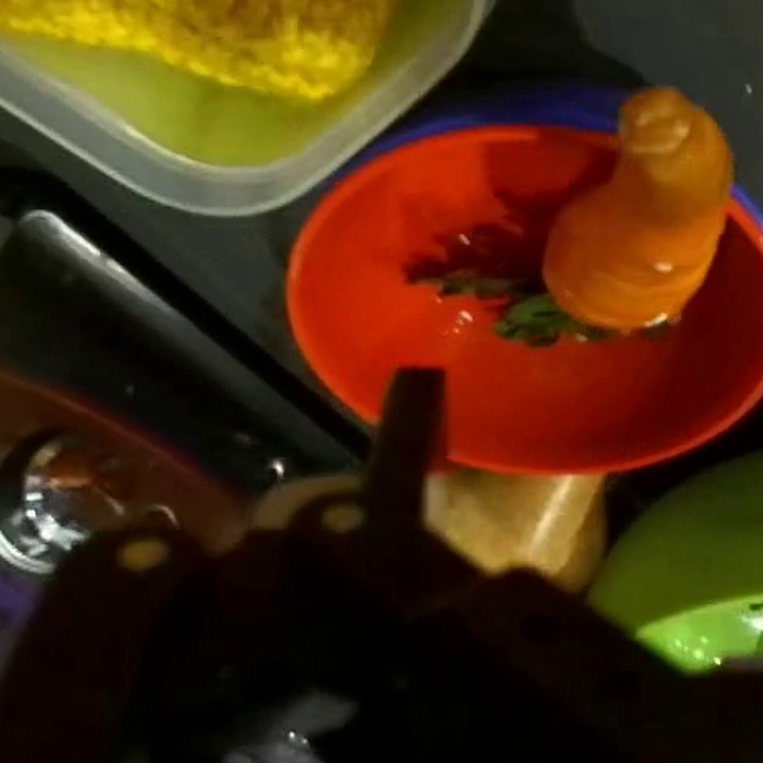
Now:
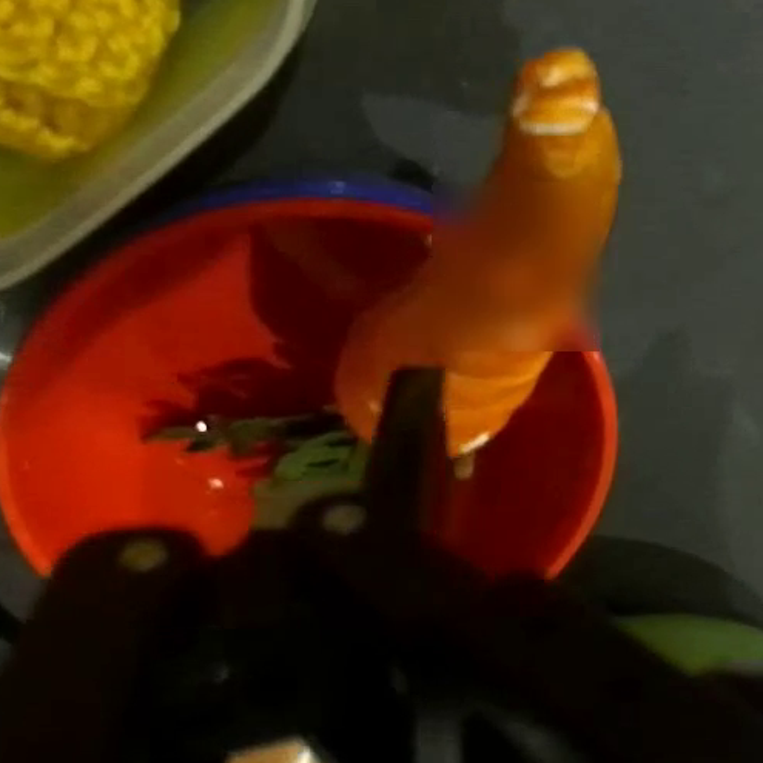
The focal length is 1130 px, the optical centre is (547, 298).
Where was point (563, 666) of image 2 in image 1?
on the gripper
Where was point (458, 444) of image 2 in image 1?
[639, 324]
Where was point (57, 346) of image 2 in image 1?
[330, 228]
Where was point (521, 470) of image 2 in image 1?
[707, 337]
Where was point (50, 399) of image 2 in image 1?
[328, 263]
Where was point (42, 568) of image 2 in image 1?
[332, 390]
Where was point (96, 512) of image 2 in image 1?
[372, 344]
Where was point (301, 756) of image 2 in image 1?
[534, 537]
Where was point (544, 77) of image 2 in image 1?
[643, 122]
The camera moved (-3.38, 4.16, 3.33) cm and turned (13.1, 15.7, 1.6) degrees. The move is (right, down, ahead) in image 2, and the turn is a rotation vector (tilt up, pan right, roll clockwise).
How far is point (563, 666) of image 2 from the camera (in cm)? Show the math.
Same point in image 1: it moves with the camera, so can't triangulate
Depth: about 8.7 cm
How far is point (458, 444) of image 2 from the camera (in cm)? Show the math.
Same point in image 1: (639, 324)
Lens distortion: small
Without the rotation = (639, 324) rotated by (-13.1, -15.7, -1.6) degrees = (327, 594)
Shift in y = 594 - 444 = 150 px
Pixels from centre = 594 - 298 = 296 px
Depth = (focal length * move down - pixels from centre * move ahead) / shift = (1130 * 4.16 - 296 * 3.33) / 150 = (4700.8 - 985.68) / 150 = 3715.12 / 150 = 24.8 cm
